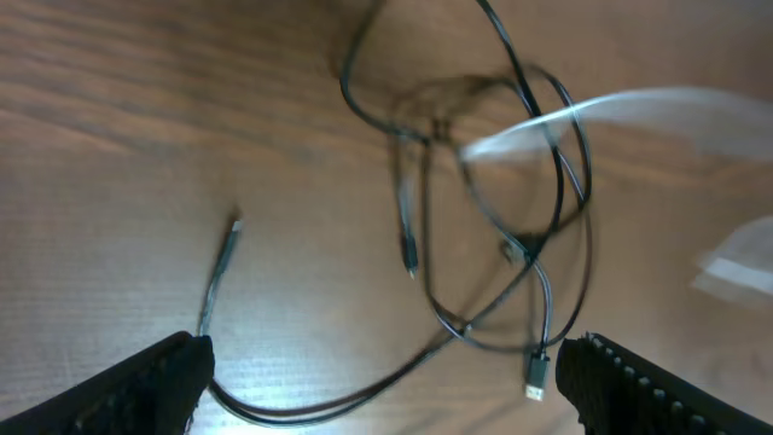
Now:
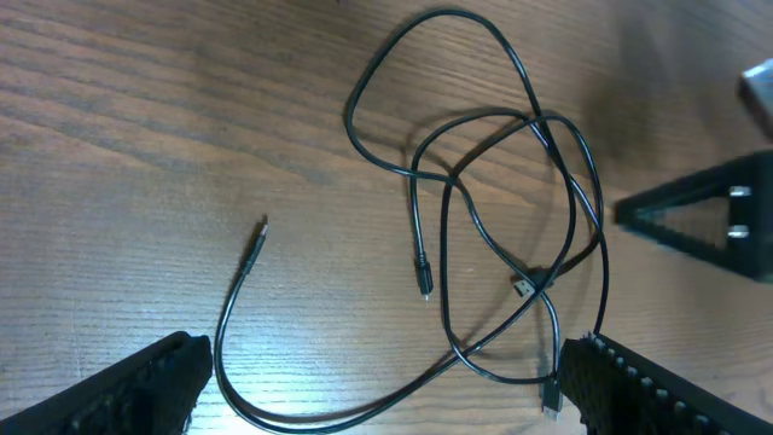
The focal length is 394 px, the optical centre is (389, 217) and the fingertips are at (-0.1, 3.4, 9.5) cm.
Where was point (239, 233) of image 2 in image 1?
[223, 216]
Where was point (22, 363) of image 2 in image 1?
[7, 356]
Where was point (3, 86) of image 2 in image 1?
out of view
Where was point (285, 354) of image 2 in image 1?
[277, 338]
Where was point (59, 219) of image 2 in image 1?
[34, 207]
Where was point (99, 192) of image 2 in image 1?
[75, 178]
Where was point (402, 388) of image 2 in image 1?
[397, 372]
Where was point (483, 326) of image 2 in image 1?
[477, 300]
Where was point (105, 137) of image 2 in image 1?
[78, 120]
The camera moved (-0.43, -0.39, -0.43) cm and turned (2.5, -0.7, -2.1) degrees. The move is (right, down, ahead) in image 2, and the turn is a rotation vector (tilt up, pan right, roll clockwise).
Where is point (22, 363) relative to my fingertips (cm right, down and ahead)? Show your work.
Same point in image 1: (7, 356)
Lens distortion: small, but the point shifts too little to triangulate reliably
Estimated depth ≈ 20.3 cm
Right of the camera ≈ -19.2 cm
Down from the camera ≈ 7.6 cm
Offset = (right, down, depth) - fingertips = (-19.2, 7.6, 20.3) - (-0.1, 3.4, 9.5) = (-19.1, 4.2, 10.8) cm
Between the fingers? no
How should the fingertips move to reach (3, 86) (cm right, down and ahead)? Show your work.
Same point in image 1: out of view, so can't triangulate
Estimated depth ≈ 19.6 cm
Right of the camera ≈ -19.4 cm
Down from the camera ≈ -6.6 cm
Offset = (right, down, depth) - fingertips = (-19.4, -6.6, 19.6) - (-0.1, 3.4, 9.5) = (-19.3, -10.0, 10.1) cm
Between the fingers? no
